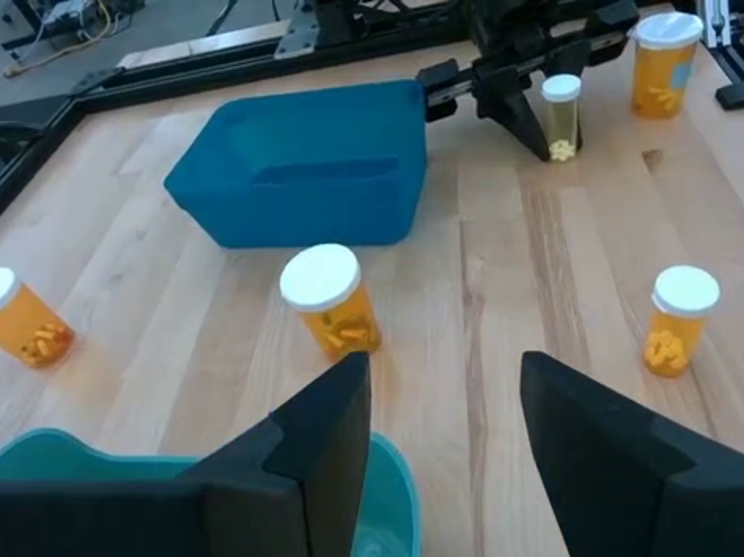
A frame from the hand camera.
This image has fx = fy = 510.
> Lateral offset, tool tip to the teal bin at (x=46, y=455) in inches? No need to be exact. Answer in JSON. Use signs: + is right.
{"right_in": -7}
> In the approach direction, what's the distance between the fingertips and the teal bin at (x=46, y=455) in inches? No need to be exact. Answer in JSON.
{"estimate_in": 4}
